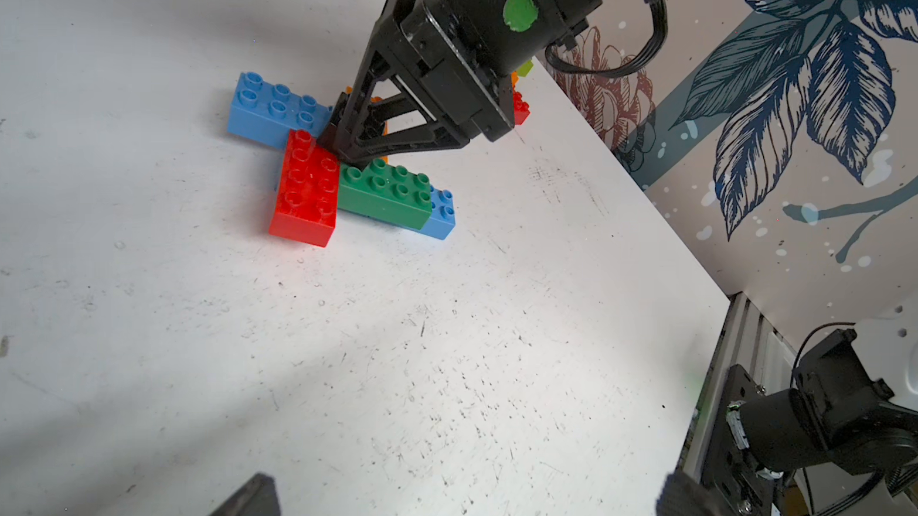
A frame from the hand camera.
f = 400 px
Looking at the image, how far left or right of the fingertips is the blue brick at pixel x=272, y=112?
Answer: Left by 115 mm
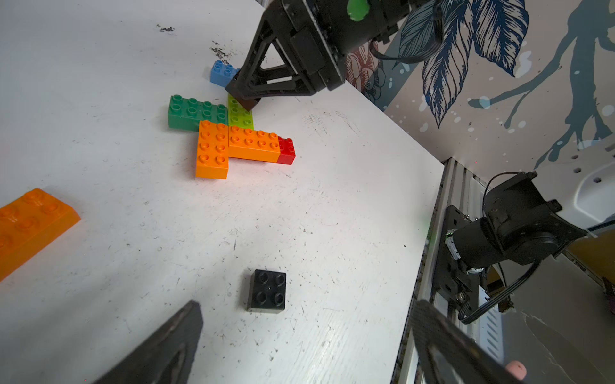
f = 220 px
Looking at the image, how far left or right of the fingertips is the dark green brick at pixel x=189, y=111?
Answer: Left by 134 mm
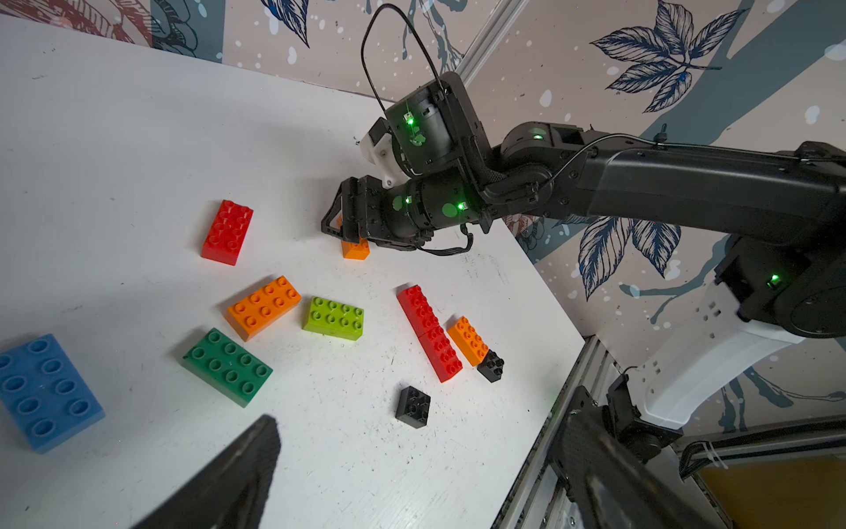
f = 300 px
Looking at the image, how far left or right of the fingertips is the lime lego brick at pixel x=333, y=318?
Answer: Left by 98 mm
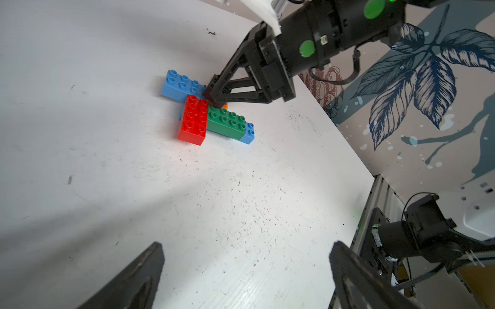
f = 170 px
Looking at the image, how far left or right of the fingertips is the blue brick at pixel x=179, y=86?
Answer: Left by 94 mm
